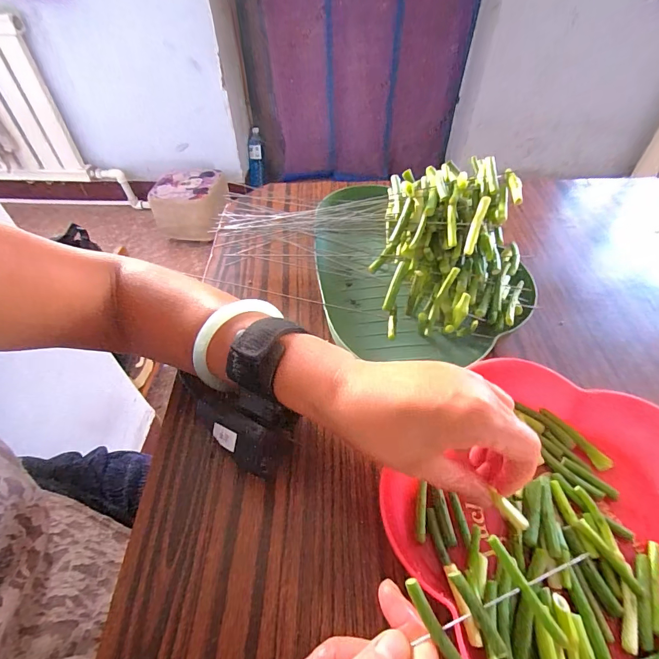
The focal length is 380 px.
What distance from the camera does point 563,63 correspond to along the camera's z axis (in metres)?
1.505

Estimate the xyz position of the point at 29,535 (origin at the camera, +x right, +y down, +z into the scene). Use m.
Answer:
(-0.174, 0.119, 0.222)

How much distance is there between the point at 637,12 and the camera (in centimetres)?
132.0

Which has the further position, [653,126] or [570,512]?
[653,126]

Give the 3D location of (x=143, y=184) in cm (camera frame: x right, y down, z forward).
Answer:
(-88.8, -69.1, 183.1)

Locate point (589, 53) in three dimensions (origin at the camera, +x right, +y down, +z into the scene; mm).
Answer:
(986, -1045, 1454)

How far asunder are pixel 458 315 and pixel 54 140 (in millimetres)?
1954

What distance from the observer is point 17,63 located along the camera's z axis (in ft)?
4.652

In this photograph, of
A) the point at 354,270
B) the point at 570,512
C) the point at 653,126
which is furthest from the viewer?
the point at 653,126

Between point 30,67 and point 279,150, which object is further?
point 279,150

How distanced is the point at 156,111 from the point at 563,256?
6.242 ft

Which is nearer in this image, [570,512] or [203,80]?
[570,512]

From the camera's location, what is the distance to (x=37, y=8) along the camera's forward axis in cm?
146.6

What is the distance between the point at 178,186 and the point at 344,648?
171.2 centimetres

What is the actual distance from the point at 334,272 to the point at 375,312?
0.066 m

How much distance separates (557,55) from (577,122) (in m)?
0.277

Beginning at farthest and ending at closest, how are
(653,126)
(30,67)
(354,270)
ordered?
1. (653,126)
2. (30,67)
3. (354,270)

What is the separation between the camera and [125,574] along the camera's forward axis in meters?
0.235

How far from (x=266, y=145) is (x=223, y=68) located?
0.386 meters

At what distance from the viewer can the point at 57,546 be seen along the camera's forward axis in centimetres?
32.1

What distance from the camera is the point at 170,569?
0.235 meters

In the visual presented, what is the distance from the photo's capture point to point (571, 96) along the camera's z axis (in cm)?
156.3

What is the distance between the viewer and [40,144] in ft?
5.281
